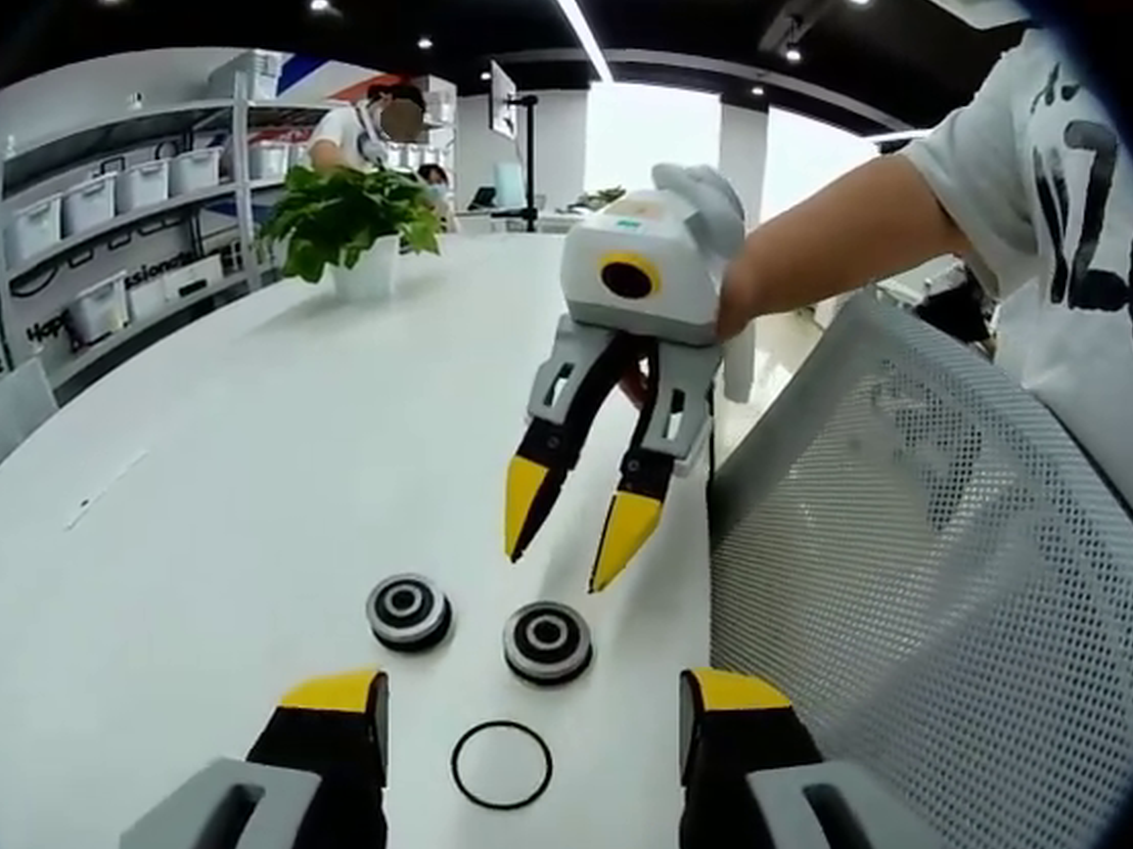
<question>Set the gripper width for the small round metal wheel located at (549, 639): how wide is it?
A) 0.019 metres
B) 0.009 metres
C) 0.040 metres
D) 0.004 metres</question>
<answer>C</answer>
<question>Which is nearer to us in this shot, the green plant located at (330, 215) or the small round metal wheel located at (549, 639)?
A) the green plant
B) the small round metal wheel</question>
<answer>B</answer>
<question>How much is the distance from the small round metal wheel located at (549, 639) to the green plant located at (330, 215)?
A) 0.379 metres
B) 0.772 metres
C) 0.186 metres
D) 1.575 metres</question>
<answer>B</answer>
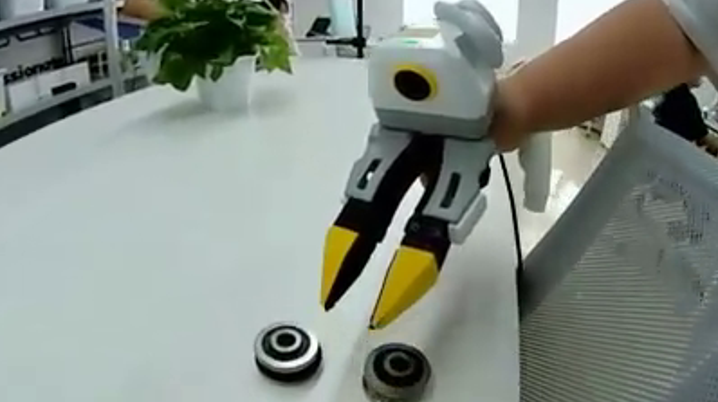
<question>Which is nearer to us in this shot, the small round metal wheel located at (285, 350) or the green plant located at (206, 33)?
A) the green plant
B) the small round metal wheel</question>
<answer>B</answer>
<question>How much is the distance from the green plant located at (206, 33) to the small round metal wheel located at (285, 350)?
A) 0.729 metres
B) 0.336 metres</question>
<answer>A</answer>
